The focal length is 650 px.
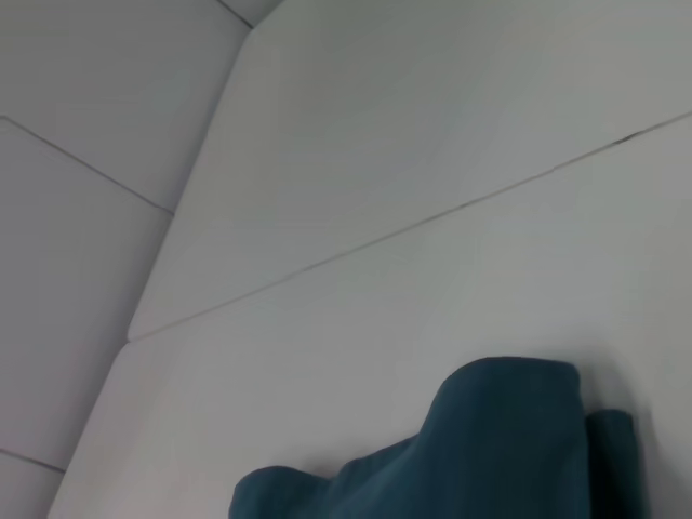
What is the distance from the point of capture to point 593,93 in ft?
1.33

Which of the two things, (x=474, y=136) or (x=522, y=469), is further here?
(x=474, y=136)

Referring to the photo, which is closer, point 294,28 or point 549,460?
point 549,460

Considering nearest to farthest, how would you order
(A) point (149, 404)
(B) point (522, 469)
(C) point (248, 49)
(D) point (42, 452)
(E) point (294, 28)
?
(B) point (522, 469)
(A) point (149, 404)
(D) point (42, 452)
(E) point (294, 28)
(C) point (248, 49)

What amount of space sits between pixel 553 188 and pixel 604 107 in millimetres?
57

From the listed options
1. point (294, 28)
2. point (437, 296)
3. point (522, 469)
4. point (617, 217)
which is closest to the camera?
point (522, 469)

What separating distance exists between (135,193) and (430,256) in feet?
2.18

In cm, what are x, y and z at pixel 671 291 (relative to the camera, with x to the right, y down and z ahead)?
(14.5, 1.3, 30.0)

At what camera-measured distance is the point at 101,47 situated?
99.0 cm

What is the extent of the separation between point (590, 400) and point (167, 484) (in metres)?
0.41

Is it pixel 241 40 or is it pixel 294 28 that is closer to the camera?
pixel 294 28

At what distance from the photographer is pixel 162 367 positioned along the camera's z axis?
728 millimetres

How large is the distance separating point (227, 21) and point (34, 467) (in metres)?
0.77

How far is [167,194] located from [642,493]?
0.88 meters

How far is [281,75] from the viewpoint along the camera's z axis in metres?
0.91

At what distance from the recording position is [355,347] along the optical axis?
46.5 cm

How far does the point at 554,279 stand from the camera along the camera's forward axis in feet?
1.17

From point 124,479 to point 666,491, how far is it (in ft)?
1.79

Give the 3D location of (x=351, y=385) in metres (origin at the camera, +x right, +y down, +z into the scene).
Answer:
(0.000, 0.084, 0.447)

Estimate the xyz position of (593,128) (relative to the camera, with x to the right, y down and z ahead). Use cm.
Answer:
(14.3, -8.0, 39.1)

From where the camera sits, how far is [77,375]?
0.88m

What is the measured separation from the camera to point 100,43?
3.246ft

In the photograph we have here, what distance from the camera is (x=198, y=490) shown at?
53.8 centimetres
